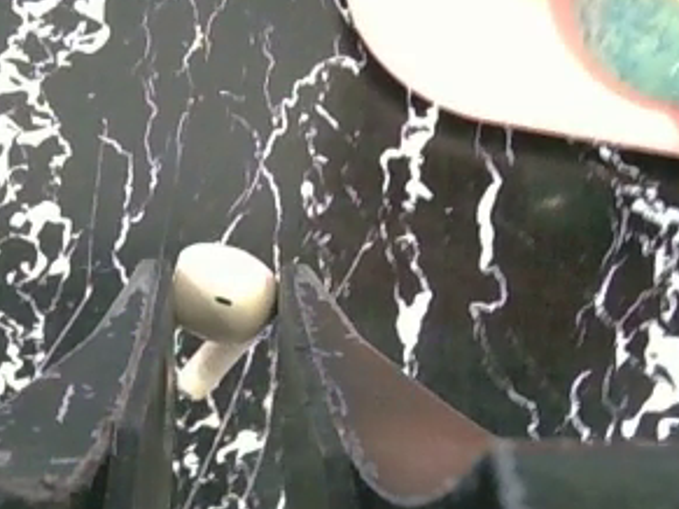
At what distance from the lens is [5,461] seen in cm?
7.3

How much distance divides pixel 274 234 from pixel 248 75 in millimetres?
94

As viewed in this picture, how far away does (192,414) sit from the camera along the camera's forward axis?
0.429 metres

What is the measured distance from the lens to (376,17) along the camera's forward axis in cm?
48.2

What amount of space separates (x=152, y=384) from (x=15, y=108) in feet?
1.364

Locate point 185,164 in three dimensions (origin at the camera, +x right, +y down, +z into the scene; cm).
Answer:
(-8.1, -4.7, 47.2)

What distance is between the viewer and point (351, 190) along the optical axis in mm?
478

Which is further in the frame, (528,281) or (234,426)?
(528,281)

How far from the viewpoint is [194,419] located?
42.8 cm

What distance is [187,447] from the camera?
1.390 ft

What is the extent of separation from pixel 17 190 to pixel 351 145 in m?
0.176

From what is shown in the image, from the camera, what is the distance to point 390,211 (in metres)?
0.476

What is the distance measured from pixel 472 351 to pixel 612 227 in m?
0.102

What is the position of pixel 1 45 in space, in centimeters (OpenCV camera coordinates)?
(-18.8, -11.6, 48.4)

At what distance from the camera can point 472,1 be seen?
0.492m

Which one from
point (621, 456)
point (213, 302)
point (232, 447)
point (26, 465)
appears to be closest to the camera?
point (621, 456)

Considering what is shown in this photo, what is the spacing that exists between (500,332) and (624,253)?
0.080 m

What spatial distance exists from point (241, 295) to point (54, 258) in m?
0.331

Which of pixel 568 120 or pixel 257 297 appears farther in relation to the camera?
pixel 568 120

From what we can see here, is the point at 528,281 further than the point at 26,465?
Yes

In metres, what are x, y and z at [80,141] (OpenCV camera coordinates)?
(-0.137, -0.060, 0.470)

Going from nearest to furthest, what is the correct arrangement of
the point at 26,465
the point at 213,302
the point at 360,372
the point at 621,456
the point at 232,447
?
the point at 621,456 → the point at 26,465 → the point at 360,372 → the point at 213,302 → the point at 232,447

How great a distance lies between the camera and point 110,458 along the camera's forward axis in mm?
76
